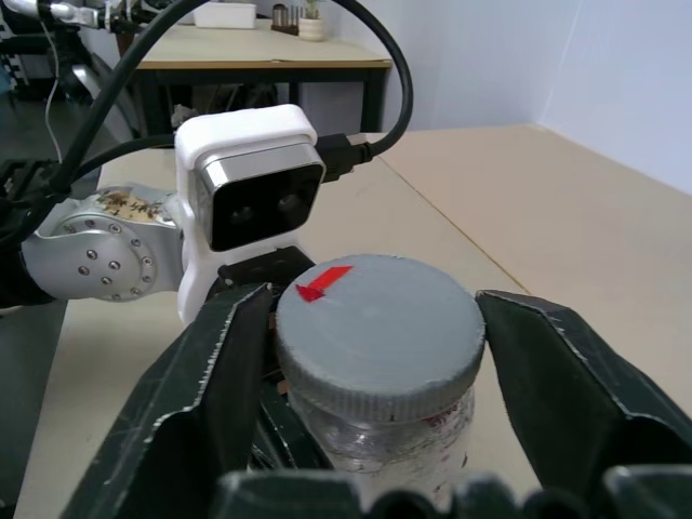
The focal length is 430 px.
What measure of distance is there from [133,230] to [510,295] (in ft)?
0.637

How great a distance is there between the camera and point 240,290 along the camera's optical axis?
9.3cm

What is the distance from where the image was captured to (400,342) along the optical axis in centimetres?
8.9

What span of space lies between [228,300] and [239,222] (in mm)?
71

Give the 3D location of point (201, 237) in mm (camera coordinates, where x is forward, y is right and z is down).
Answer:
(160, -51, -7)

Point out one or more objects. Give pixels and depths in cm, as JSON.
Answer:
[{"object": "lid", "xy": [378, 330], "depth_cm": 9.3}]

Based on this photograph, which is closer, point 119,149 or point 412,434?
point 412,434

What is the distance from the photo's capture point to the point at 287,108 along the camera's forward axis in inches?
5.93

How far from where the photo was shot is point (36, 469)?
0.245m

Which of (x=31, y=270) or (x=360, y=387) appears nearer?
(x=360, y=387)

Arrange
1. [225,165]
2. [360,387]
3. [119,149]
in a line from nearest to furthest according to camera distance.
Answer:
1. [360,387]
2. [225,165]
3. [119,149]

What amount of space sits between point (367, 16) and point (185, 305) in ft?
0.499

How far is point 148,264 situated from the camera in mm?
232

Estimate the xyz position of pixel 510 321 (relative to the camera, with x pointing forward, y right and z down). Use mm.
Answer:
(88, 36, 13)

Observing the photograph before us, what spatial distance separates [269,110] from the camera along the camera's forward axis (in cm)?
14.9

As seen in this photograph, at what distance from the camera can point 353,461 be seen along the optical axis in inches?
3.95

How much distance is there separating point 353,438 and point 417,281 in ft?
0.130

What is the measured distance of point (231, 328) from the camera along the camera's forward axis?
7.3 cm
